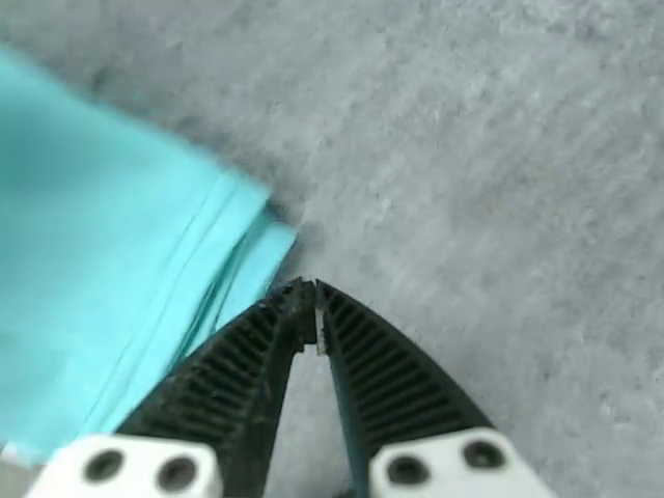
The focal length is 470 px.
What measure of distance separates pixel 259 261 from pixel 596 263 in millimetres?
141

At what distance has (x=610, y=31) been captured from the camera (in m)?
0.168

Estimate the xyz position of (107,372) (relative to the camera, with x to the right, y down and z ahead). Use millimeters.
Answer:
(-86, 51, 186)

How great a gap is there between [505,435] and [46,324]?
0.212m

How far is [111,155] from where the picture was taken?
17.2cm

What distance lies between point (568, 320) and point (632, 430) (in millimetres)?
76

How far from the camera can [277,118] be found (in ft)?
0.582

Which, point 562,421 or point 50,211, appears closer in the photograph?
point 50,211

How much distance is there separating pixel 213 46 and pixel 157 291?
92 millimetres

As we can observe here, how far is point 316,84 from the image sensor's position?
173mm

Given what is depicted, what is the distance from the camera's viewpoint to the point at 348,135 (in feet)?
0.589

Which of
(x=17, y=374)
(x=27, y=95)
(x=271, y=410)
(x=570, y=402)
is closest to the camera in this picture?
(x=271, y=410)

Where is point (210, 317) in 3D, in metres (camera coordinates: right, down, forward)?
(-0.044, 0.029, 0.178)

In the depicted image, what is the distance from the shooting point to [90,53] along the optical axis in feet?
0.558

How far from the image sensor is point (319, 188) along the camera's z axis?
187mm

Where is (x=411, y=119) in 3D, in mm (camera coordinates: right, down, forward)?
(32, -46, 178)

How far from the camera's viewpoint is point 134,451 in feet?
0.249

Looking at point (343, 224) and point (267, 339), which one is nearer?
point (267, 339)

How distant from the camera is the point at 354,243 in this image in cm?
19.5

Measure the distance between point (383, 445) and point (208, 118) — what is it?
13.7 cm

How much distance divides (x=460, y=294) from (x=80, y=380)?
160 mm

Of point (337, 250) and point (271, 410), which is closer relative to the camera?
point (271, 410)

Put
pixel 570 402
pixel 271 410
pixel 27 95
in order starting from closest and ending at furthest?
1. pixel 271 410
2. pixel 27 95
3. pixel 570 402
